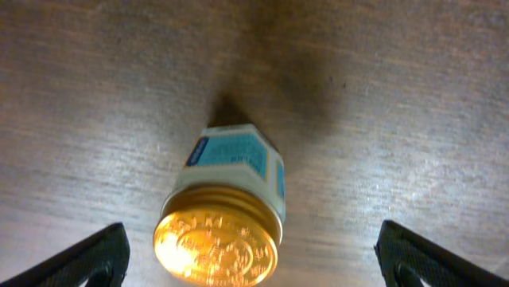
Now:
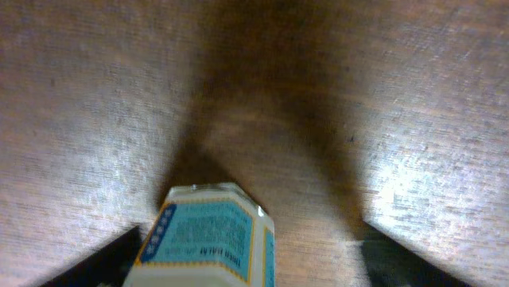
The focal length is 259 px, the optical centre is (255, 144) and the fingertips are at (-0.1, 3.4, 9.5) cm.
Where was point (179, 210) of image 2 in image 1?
[211, 140]
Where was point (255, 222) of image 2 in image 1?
[269, 152]
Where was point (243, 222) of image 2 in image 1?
[260, 148]
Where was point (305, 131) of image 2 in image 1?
[308, 80]
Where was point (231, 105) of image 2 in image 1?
[252, 59]
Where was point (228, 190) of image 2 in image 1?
[248, 127]
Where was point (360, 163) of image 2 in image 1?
[351, 107]
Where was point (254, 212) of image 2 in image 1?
[268, 147]
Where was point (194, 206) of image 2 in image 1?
[222, 138]
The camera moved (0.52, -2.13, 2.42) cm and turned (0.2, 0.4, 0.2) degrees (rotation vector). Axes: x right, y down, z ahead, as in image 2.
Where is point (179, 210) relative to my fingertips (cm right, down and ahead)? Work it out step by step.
Match in image 1: (211, 140)
Lens distortion: small
Corrected for the turn = (211, 140) rotated by (-0.2, -0.4, -0.2) degrees = (209, 141)
Parallax in y = 141 - 210 = -69 px
Pixels from centre = 141 - 144 = -3 px
Depth = (focal length · move down - pixels from centre · move ahead) / parallax = (259 · (-2.13) - (-3) · 2.42) / (-69) = (-551.67 - (-7.26)) / (-69) = -544.41 / (-69) = 7.9 cm
Right of the camera = (x - centre x) · depth / focal length = (179 - 255) · 7.9 / 259 = -2.3 cm
Down from the camera = (y - centre y) · depth / focal length = (210 - 144) · 7.9 / 259 = 2.0 cm
Offset = (right, down, depth) - fingertips = (-2.3, 2.0, 7.9) - (-0.1, 3.4, 9.5) = (-2.2, -1.4, -1.6) cm
Between the fingers? no
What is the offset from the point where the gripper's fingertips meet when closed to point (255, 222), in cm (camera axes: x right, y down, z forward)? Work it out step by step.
Match in image 1: (269, 152)
Lens distortion: small
Corrected for the turn = (269, 152) rotated by (-0.2, -0.4, -0.2) degrees = (267, 153)
Parallax in y = 153 - 222 = -69 px
Pixels from centre = 153 - 144 = 9 px
Depth = (focal length · move down - pixels from centre · move ahead) / parallax = (259 · (-2.13) - 9 · 2.42) / (-69) = (-551.67 - 21.78) / (-69) = -573.45 / (-69) = 8.3 cm
Right of the camera = (x - centre x) · depth / focal length = (255 - 255) · 8.3 / 259 = 0.0 cm
Down from the camera = (y - centre y) · depth / focal length = (222 - 144) · 8.3 / 259 = 2.5 cm
Offset = (right, down, depth) - fingertips = (0.0, 2.5, 8.3) - (-0.1, 3.4, 9.5) = (0.1, -0.9, -1.2) cm
Between the fingers? maybe
